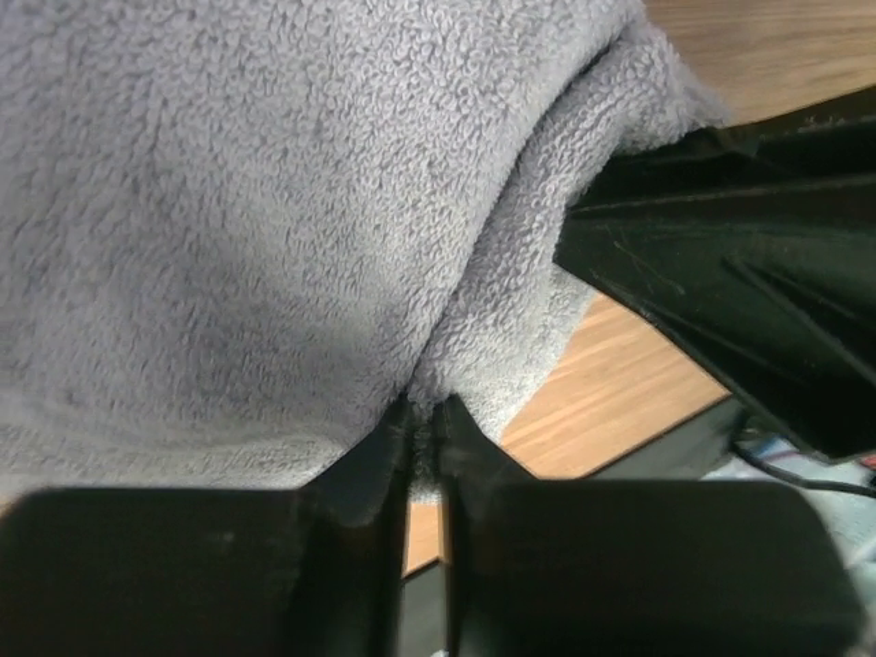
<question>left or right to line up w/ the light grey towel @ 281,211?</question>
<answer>left</answer>
